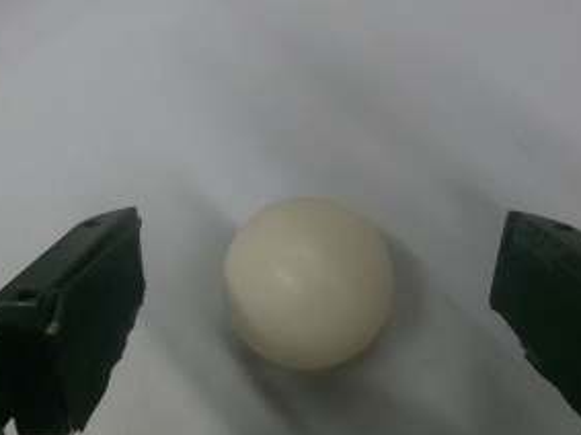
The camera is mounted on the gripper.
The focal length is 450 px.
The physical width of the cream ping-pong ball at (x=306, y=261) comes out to 4 cm.
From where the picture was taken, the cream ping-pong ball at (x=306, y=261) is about 9 cm away.
